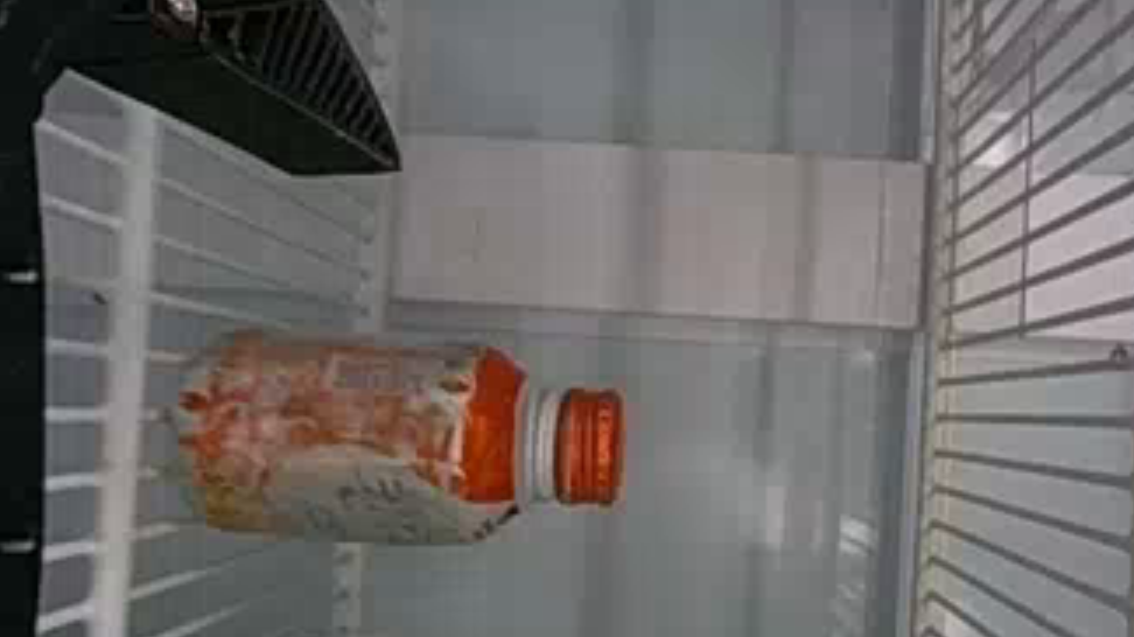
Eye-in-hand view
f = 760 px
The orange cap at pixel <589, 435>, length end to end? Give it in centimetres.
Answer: Approximately 3.4 centimetres.
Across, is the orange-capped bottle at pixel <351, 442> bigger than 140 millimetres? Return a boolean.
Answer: False
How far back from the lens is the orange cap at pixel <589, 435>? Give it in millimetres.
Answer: Approximately 233 millimetres.
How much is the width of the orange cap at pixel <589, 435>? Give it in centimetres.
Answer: Approximately 1.9 centimetres.
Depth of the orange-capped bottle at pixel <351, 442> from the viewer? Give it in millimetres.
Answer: Approximately 217 millimetres.
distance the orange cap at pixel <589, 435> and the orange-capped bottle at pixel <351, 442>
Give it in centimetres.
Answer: Approximately 6.8 centimetres.
